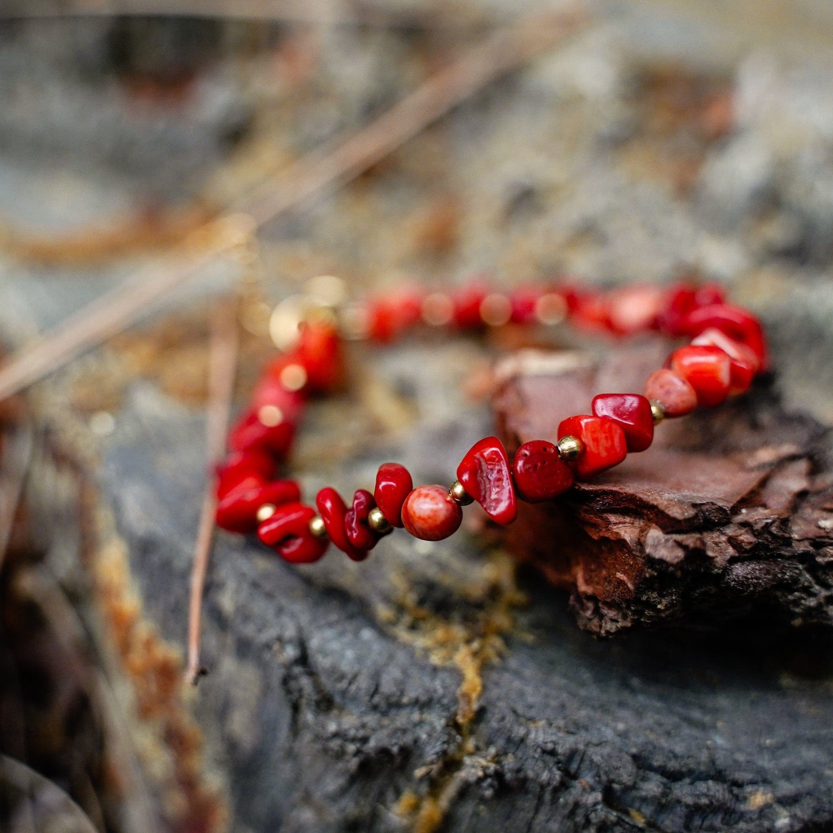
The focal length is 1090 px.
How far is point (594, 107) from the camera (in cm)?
17.5
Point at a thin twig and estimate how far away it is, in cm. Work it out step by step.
Position in the image: (215, 451)
Edges: (192, 684), (225, 301)
Apparent size = sqrt((225 - 192)^2 + (684 - 301)^2) = 384 px
Physical size: about 5.3 cm
Depth = focal length * physical size / apparent size = 1090 * 5.3 / 384 = 15.0 cm
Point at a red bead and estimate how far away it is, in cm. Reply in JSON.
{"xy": [489, 479], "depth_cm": 11.7}
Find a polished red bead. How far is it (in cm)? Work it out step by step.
Position in the image: (251, 501)
Edges: (217, 520), (297, 484)
Apparent size = sqrt((297 - 217)^2 + (520 - 484)^2) = 88 px
Physical size: about 1.0 cm
Depth = focal length * physical size / apparent size = 1090 * 1.0 / 88 = 12.4 cm
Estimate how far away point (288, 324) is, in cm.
16.9
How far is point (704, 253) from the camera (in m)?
0.16
